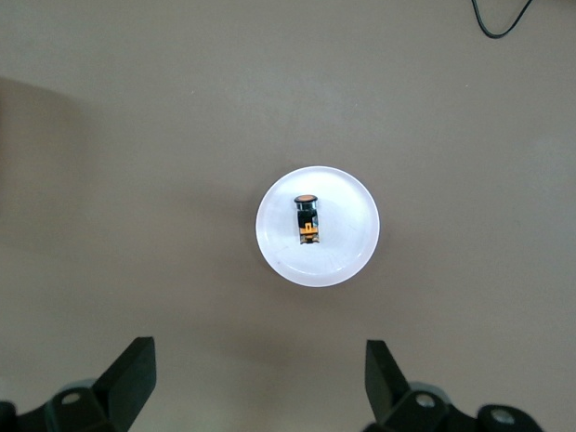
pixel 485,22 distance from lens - 0.497 m
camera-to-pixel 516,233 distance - 0.548 m
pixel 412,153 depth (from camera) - 0.533 m
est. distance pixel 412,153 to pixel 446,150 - 0.051 m
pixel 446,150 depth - 0.530 m
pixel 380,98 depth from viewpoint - 0.521 m
